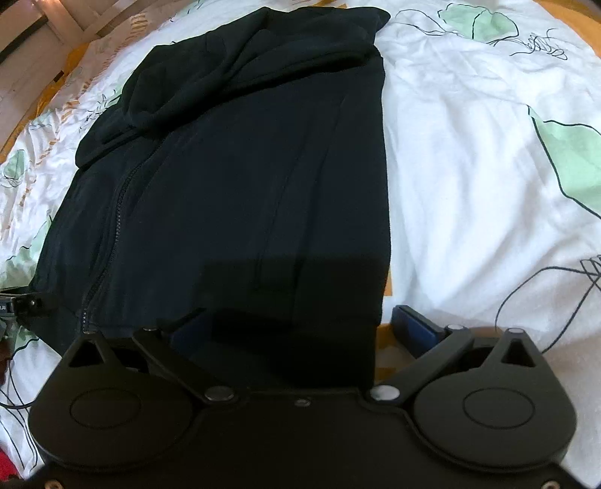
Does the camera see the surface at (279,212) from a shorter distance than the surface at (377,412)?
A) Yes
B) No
B

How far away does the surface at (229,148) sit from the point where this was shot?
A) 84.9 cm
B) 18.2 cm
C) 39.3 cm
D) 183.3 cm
B

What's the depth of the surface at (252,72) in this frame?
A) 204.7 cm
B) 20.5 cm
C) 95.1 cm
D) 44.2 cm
B

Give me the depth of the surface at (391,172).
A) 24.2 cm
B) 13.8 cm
B

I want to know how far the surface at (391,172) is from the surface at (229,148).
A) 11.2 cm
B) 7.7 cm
A

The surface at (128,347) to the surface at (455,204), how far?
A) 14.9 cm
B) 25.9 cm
A

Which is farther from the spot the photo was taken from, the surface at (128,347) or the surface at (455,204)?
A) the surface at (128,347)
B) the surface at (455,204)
B

